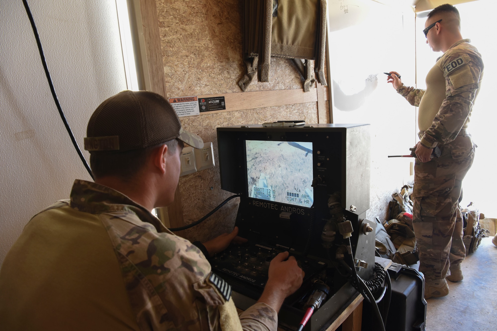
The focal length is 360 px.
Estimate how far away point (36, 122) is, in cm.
107.9
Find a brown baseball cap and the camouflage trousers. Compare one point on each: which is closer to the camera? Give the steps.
Brown baseball cap: at (135, 123), depth ~ 81.7 cm
Camouflage trousers: at (441, 207), depth ~ 198.7 cm
Depths: 81.7 < 198.7
Closer: brown baseball cap
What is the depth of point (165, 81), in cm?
131.3
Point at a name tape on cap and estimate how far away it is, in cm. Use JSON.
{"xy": [102, 143], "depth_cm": 81.2}
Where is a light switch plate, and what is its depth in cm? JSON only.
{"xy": [187, 161], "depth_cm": 139.1}
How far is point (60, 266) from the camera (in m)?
0.715
